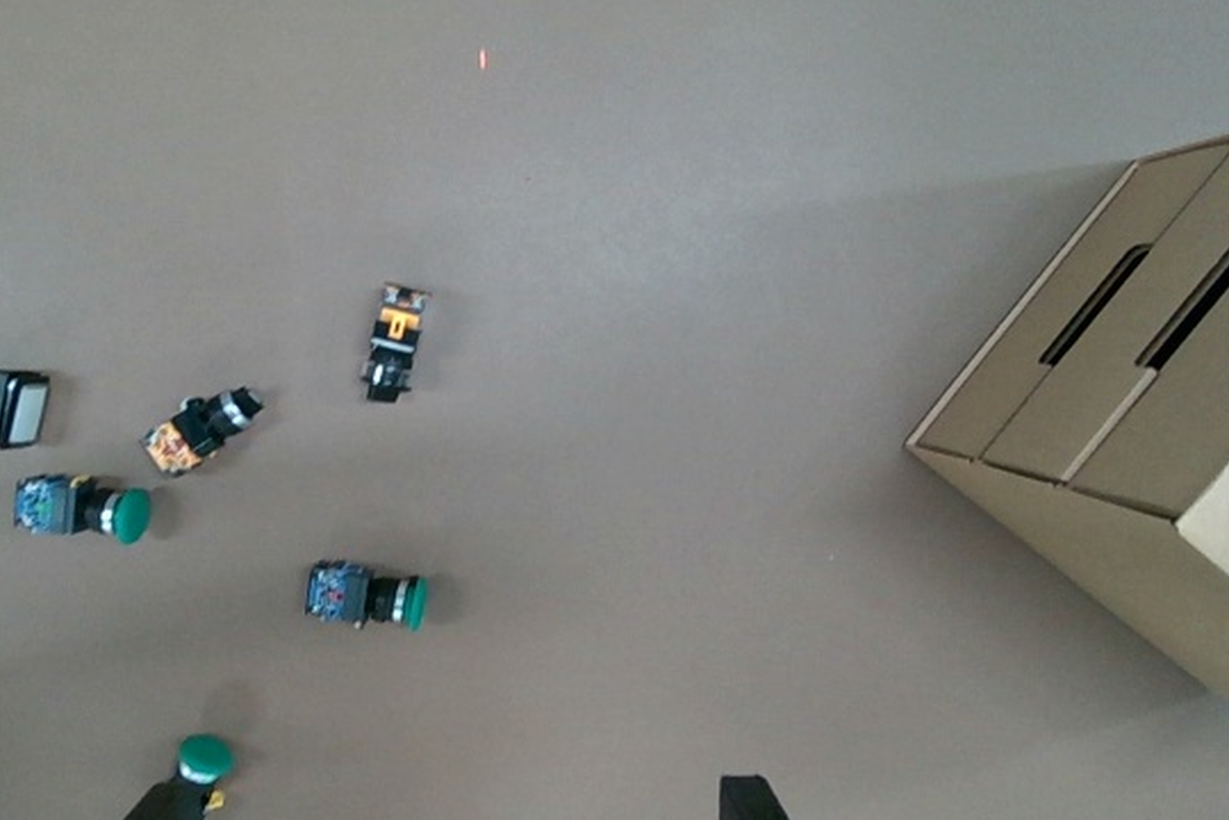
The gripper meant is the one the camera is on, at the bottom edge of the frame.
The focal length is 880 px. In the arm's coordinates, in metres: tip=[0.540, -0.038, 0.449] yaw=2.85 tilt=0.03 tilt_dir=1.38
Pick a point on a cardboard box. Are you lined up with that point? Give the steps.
Cardboard box: at (1089, 424)
Where the gripper would land: (495, 463)
Error right in the picture: about 0.310 m
Error up in the picture: about 0.037 m
Picture right, in the arm's axes = (cos(yaw), sin(yaw)) = (cos(2.85), sin(2.85)) = (-0.958, 0.287)
Picture up, in the arm's axes = (-sin(yaw), cos(yaw)) = (-0.287, -0.958)
Move = error right * picture right + error up * picture up = 0.310 * (-0.958, 0.287) + 0.037 * (-0.287, -0.958) = (-0.308, 0.054) m
Target = tip + move = (0.540, -0.038) + (-0.308, 0.054) = (0.232, 0.016) m
Distance to move = sqrt((-0.308)^2 + 0.054^2) = 0.313 m
Lined up (within 0.02 m)? 0.313 >= 0.02, so no
